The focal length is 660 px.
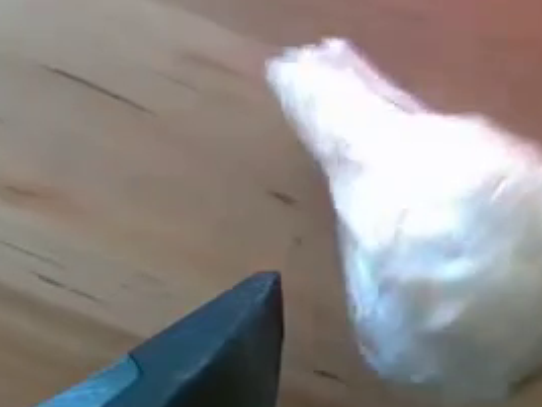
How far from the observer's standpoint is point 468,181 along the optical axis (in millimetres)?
90

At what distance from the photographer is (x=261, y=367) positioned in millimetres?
92

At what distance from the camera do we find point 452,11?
130 millimetres

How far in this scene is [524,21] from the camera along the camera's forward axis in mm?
129

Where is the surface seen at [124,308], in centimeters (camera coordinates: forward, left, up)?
(12.4, 2.5, -1.9)

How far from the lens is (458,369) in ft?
0.294

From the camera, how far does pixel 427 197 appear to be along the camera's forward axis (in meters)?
0.091

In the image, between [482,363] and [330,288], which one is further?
[330,288]

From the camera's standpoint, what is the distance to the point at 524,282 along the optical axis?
0.086m

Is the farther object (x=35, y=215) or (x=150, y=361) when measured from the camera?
(x=35, y=215)

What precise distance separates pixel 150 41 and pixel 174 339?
7.0 centimetres

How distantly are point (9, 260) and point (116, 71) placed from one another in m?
0.039

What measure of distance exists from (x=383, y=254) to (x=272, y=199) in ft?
0.124

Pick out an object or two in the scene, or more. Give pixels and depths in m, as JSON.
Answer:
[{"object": "whitish garlic bulb", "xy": [460, 256], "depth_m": 0.087}]

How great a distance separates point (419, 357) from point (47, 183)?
76 mm

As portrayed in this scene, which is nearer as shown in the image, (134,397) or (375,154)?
(134,397)

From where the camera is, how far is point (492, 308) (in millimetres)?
86

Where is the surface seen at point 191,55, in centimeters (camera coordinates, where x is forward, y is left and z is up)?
(13.1, 1.5, 2.9)
